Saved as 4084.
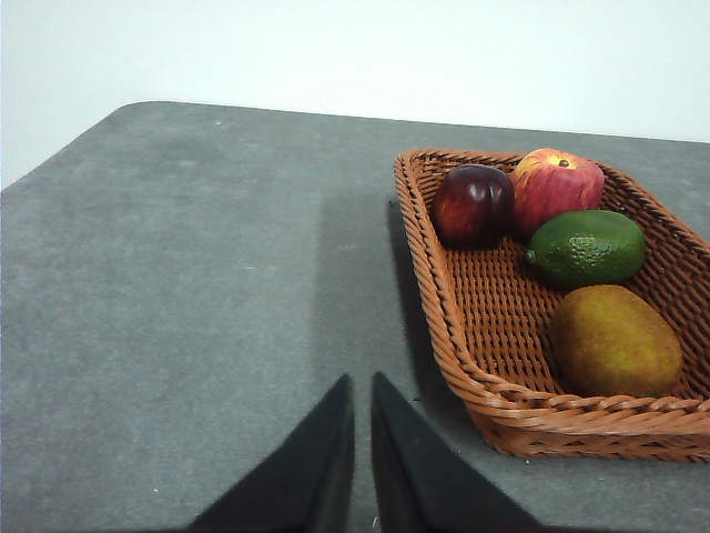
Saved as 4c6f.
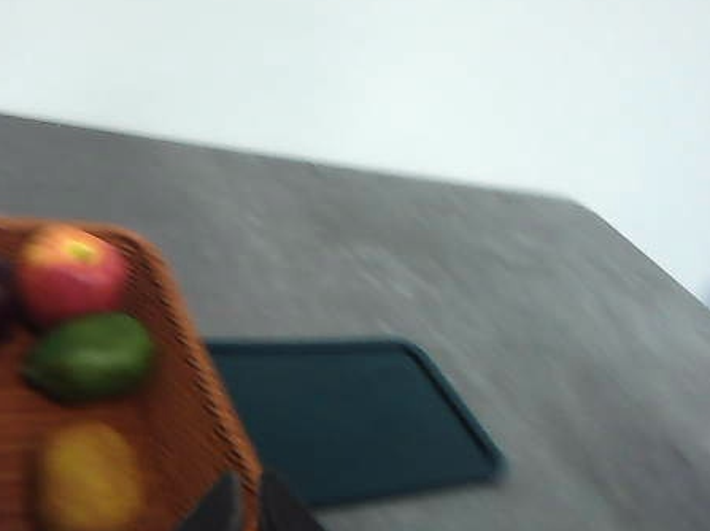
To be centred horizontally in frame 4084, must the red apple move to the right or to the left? Left.
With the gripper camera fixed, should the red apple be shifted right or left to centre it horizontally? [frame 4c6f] Right.
